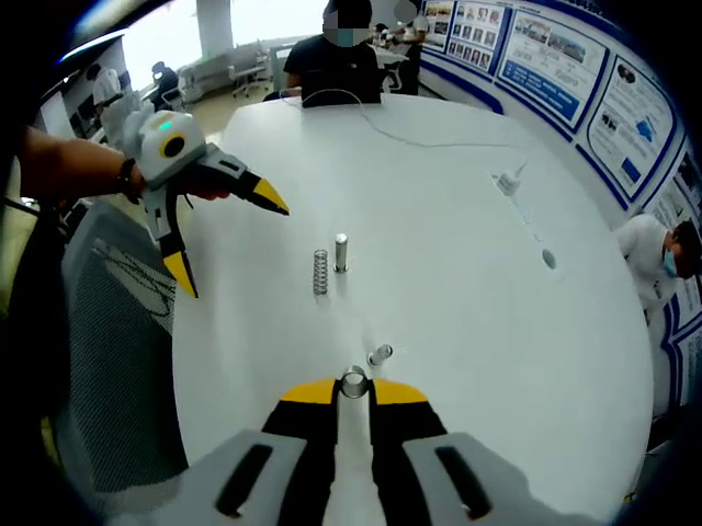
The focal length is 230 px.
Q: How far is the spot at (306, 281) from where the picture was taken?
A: Roughly 266 mm.
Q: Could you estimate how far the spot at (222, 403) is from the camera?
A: The spot at (222, 403) sits about 188 mm away.
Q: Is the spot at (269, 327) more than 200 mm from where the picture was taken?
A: yes
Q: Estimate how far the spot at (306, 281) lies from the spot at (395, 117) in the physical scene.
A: About 497 mm.
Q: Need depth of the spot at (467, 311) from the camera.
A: The depth is 259 mm.
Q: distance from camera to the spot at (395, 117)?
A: Somewhere near 499 mm.
